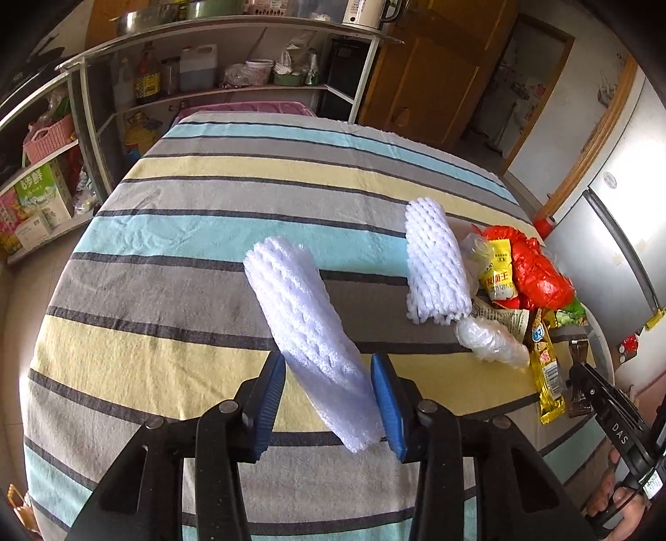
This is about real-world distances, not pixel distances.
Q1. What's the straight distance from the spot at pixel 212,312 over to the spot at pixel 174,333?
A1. 2.7 centimeters

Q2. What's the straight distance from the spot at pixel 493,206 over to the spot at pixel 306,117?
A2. 31.6 centimeters

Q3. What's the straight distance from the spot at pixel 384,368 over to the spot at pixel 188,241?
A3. 15.5 centimeters

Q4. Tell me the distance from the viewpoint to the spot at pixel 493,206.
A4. 31.0 centimeters

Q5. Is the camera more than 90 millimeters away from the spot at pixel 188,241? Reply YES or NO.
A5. YES

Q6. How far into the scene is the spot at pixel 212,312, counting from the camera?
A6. 14.0 centimeters

